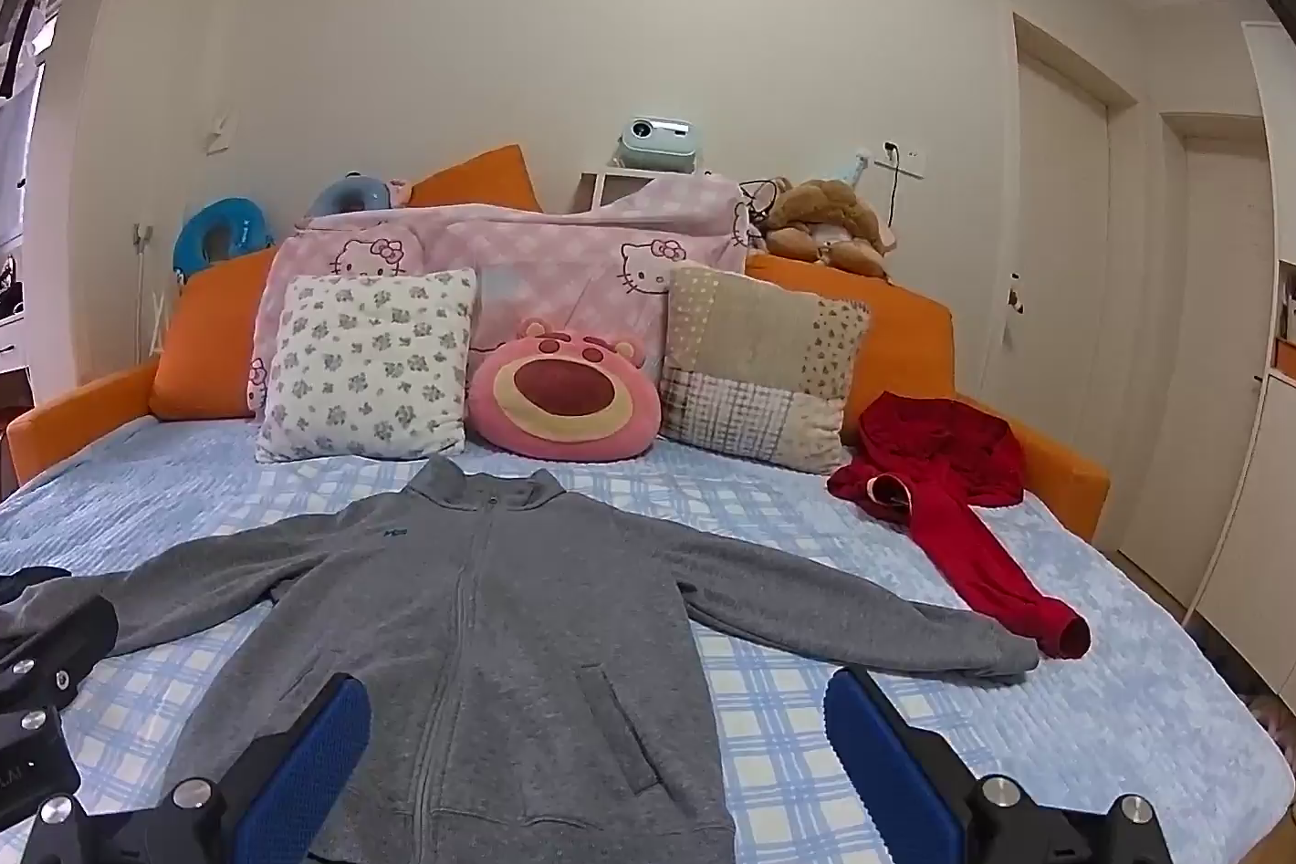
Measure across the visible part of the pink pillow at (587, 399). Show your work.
Actual span ~ 34.9 cm
Edge pixels: (473, 376), (660, 415)
Span in pixels = sqrt((660 - 473)**2 + (415 - 376)**2) = 191 px
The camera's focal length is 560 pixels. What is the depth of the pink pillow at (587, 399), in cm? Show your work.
Distance from the camera = focal length * actual span / span in pixels = 560 * 34.9 / 191 = 102.3 cm
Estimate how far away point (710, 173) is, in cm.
115.4
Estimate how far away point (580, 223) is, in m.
1.104
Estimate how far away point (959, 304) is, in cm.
138.7
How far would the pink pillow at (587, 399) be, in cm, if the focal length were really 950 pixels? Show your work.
Distance from the camera = focal length * actual span / span in pixels = 950 * 34.9 / 191 = 173.6 cm
